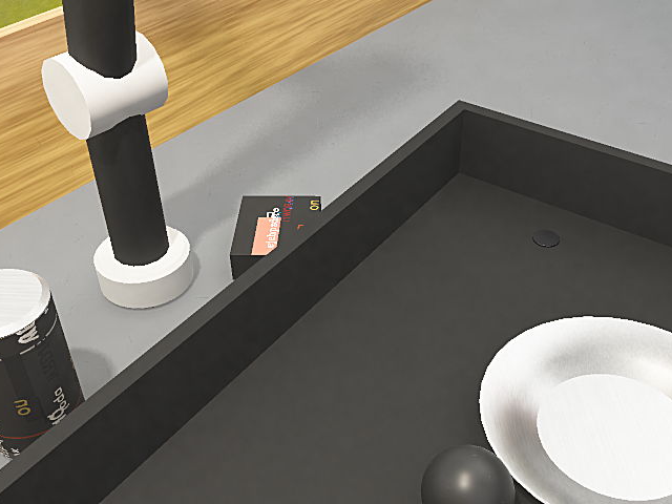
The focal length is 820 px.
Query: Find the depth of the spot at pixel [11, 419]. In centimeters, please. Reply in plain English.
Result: That's 53.4 centimetres.
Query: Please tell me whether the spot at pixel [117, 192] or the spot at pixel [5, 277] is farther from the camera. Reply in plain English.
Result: That would be the spot at pixel [117, 192].
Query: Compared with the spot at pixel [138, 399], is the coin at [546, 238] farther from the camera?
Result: Yes
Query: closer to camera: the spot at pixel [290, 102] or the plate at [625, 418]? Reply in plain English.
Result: The plate at [625, 418] is nearer the lens.
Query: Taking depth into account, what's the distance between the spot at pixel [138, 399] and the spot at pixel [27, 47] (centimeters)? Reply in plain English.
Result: Looks like 50.8 centimetres.
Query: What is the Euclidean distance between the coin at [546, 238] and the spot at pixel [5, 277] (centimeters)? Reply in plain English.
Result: approx 45.3 centimetres
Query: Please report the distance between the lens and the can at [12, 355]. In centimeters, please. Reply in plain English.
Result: Approximately 50.3 centimetres.
